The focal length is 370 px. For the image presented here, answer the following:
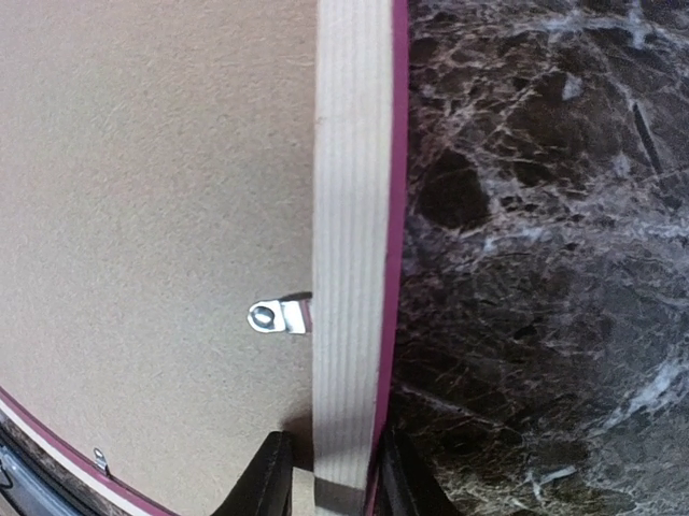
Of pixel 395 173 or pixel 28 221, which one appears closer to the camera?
pixel 395 173

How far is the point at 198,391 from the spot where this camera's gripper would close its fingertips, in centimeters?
4.4

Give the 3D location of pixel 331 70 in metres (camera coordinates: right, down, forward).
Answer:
(-0.001, -0.034, 0.061)

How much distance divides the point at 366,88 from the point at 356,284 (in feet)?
0.12

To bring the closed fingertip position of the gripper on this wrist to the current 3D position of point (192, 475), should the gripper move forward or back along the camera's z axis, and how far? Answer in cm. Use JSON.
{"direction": "forward", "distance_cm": 2.2}

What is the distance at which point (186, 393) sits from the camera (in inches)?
4.09

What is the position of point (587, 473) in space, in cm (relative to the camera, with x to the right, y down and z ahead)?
(7.6, 6.4, 7.9)

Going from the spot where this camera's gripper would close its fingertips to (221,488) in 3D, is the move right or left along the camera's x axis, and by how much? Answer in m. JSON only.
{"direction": "left", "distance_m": 0.042}

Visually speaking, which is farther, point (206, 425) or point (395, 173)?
point (206, 425)

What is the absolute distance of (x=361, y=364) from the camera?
0.243 feet

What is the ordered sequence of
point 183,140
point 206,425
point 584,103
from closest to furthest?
point 584,103, point 183,140, point 206,425

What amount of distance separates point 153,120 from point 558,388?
0.414ft

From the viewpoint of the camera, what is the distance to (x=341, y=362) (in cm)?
7.5

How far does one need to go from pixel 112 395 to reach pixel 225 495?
5.8 centimetres

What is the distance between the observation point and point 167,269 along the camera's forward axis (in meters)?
0.09

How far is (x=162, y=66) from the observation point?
81mm

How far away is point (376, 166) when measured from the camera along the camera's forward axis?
6.3cm

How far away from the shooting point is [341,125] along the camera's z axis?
63mm

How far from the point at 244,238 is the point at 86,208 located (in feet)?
0.20

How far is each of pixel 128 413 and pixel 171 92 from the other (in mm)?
115

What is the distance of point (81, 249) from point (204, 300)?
5.5 cm

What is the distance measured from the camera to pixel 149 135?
8.7 cm

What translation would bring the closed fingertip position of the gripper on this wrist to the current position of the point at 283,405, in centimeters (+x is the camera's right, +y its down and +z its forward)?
(-1.4, -1.2, 0.0)

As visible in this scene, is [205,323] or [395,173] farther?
[205,323]

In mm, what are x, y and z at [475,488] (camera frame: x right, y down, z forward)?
(43, 70, 92)

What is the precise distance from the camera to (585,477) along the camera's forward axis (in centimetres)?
8.0

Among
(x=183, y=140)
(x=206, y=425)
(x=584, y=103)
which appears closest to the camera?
(x=584, y=103)
